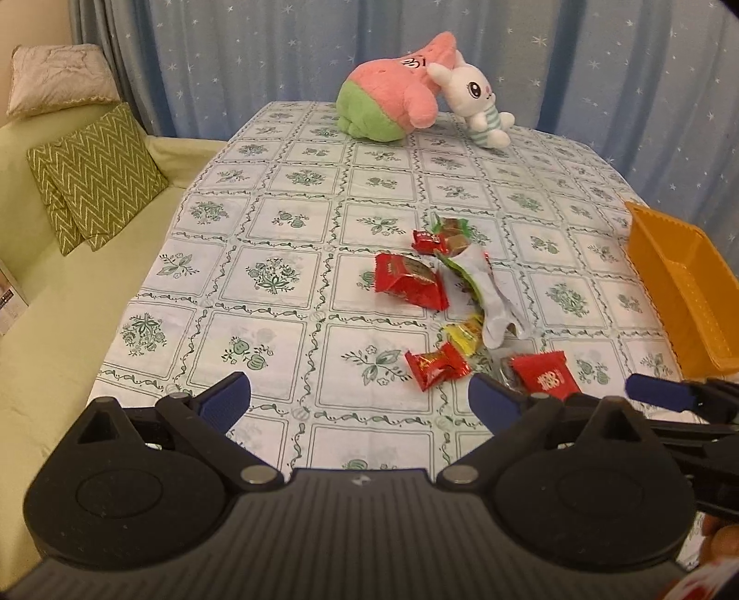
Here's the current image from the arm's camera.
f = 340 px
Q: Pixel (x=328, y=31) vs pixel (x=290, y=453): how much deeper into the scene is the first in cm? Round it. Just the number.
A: 49
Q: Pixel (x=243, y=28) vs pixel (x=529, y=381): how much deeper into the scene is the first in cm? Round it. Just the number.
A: 51
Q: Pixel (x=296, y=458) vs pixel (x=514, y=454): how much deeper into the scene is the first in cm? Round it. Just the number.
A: 14
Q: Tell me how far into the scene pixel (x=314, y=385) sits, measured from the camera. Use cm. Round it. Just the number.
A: 24
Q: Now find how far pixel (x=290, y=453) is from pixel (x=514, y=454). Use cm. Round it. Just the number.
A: 18
